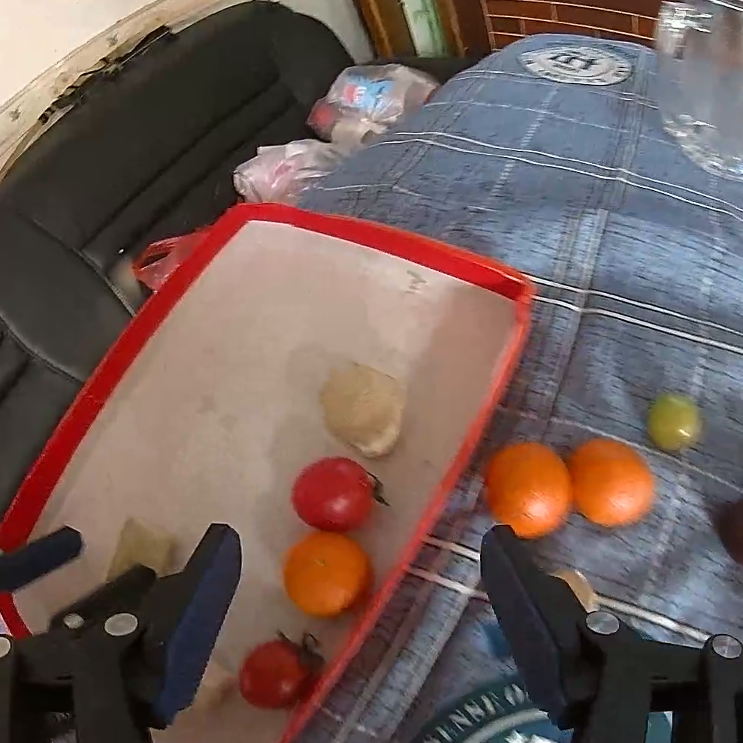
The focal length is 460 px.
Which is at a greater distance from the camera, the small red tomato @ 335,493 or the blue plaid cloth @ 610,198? the blue plaid cloth
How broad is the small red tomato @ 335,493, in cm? 3.2 cm
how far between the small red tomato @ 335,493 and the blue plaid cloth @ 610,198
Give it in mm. 263 mm
